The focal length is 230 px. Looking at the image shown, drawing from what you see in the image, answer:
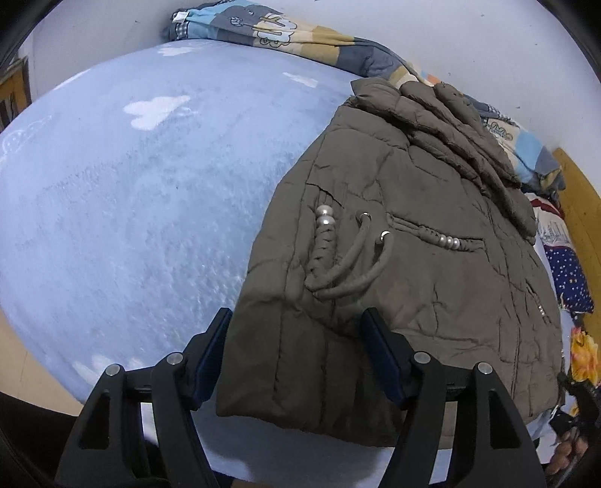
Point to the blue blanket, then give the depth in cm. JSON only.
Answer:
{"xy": [132, 195], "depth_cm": 14.1}

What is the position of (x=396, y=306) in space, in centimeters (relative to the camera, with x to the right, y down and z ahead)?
(5.7, 3.2, 12.4)

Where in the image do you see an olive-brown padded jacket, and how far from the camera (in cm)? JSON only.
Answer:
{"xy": [413, 232], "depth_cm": 16.1}

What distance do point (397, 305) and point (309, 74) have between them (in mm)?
516

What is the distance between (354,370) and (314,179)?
0.121 metres

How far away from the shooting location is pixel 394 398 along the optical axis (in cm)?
6.2

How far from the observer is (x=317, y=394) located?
0.088 meters

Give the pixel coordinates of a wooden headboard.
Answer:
[582,210]

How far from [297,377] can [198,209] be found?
0.125m

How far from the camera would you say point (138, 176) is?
151 millimetres

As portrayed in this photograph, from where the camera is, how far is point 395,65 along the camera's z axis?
1.590 feet

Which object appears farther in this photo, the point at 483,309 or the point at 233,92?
the point at 233,92

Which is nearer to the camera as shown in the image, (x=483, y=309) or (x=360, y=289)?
(x=360, y=289)

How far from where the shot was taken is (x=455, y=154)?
253 mm

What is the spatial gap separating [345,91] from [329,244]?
1.471ft

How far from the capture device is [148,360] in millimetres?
94

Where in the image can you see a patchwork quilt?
(293, 37)

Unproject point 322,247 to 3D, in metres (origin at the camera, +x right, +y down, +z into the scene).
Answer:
(0.013, -0.002, 0.123)

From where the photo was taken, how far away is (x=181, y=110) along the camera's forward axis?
214mm

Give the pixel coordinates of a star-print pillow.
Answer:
(570, 278)

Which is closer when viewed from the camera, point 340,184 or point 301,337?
point 301,337

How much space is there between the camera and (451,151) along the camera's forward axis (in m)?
0.252
